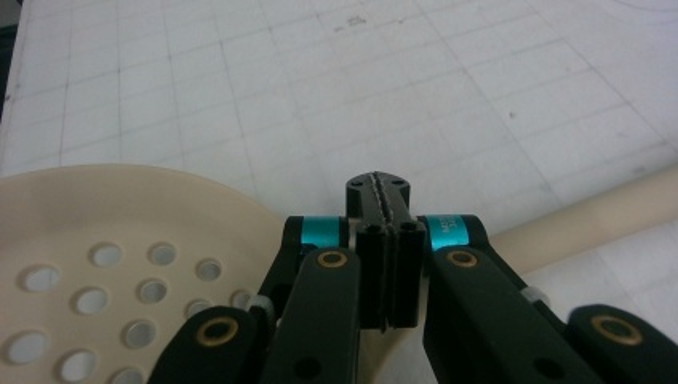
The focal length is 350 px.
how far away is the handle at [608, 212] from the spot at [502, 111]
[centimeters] That's roughly 5.4 cm.
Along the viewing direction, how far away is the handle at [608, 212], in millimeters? Close to 94 mm.
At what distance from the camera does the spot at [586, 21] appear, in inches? It's roughly 6.0 in from the lens.
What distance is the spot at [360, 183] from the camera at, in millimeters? I'd say 94 mm.
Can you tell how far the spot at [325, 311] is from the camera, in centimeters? The camera is 5.6 cm from the spot at [325, 311].
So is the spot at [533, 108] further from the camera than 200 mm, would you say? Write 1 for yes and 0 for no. 0
